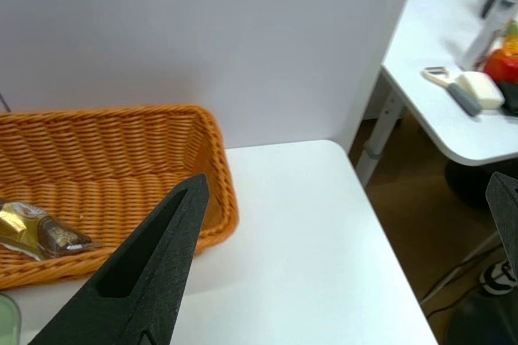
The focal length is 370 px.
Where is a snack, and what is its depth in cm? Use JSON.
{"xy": [19, 228], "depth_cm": 35.5}
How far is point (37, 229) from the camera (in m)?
0.358
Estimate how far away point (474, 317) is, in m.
1.150
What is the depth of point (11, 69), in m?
0.352
